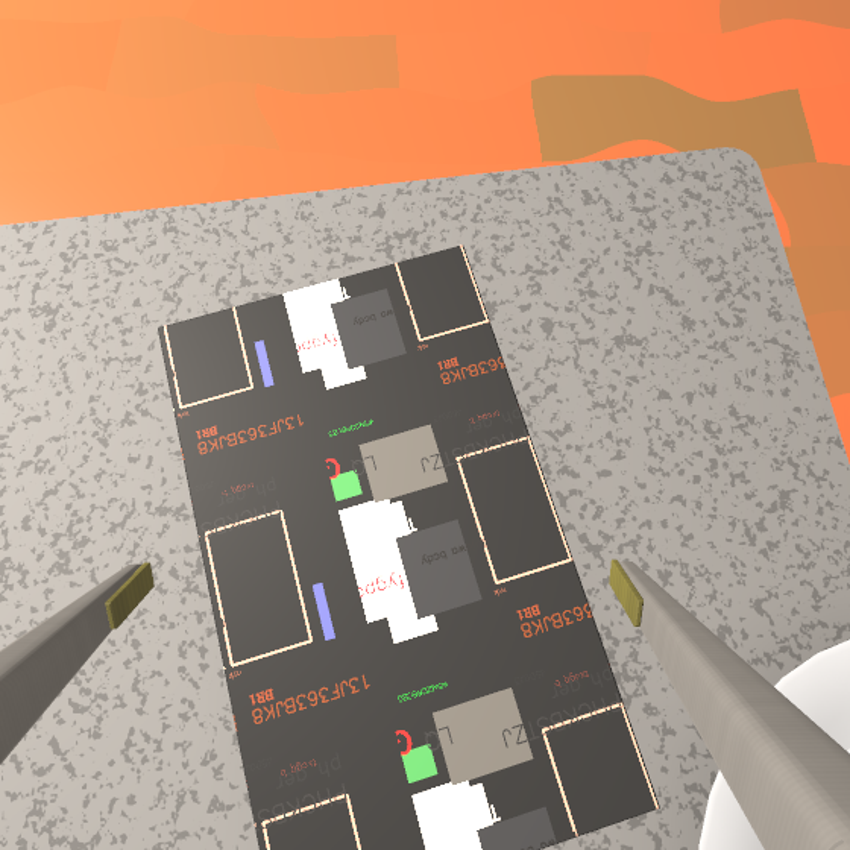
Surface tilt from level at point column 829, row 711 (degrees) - 22°
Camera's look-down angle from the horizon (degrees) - 77°
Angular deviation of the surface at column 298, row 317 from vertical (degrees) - 90°
